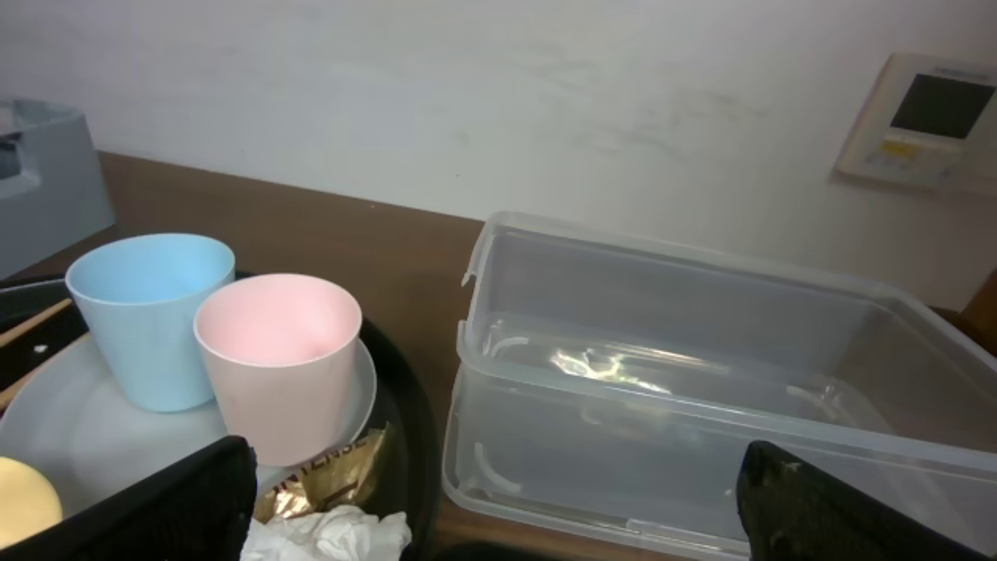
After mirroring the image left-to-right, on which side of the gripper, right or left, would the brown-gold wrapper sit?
right
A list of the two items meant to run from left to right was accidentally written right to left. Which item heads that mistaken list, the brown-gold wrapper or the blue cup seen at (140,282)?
the brown-gold wrapper
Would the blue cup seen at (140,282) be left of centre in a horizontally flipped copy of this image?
no
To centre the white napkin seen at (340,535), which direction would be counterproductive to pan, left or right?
right
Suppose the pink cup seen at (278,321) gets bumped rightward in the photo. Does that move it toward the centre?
yes
